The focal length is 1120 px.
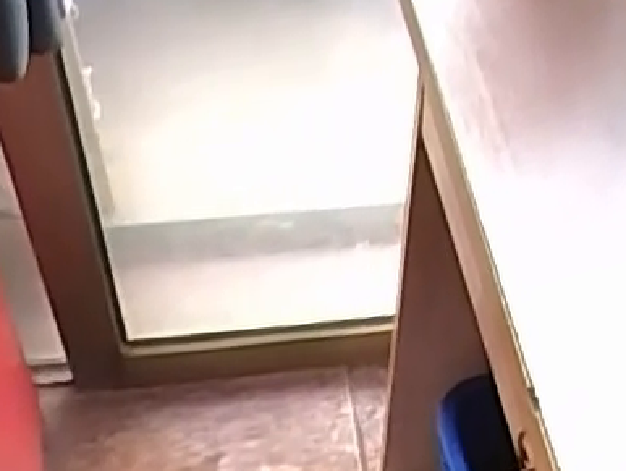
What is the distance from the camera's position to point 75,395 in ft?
4.514

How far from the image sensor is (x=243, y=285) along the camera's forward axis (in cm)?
144.6

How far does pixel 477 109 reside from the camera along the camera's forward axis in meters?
0.526

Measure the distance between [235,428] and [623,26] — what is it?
0.838 meters

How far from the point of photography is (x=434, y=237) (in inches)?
30.79

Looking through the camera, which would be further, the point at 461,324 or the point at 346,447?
the point at 346,447

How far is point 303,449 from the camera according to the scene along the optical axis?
4.184 feet

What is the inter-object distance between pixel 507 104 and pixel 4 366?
1.003 m

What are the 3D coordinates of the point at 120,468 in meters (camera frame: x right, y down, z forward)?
(-0.219, 0.265, 1.281)

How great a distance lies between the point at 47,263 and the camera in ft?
4.183

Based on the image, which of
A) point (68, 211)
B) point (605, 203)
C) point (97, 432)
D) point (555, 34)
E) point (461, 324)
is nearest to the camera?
point (605, 203)

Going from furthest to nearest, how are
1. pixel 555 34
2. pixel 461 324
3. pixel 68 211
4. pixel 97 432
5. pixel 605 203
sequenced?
pixel 97 432 → pixel 68 211 → pixel 461 324 → pixel 555 34 → pixel 605 203

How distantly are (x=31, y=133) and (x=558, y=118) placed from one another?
734 millimetres

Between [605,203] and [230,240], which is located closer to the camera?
[605,203]

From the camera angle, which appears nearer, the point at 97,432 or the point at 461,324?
the point at 461,324

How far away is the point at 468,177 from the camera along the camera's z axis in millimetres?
505

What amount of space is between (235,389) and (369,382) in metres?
0.161

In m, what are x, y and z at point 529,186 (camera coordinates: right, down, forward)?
(0.098, -0.022, 0.500)

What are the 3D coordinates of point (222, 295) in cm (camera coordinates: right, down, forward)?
(-11.7, 7.8, 145.4)

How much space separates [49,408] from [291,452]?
32.9cm

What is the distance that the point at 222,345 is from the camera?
1.299m

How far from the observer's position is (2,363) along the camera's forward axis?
138.0cm

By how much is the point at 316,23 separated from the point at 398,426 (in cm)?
65.2
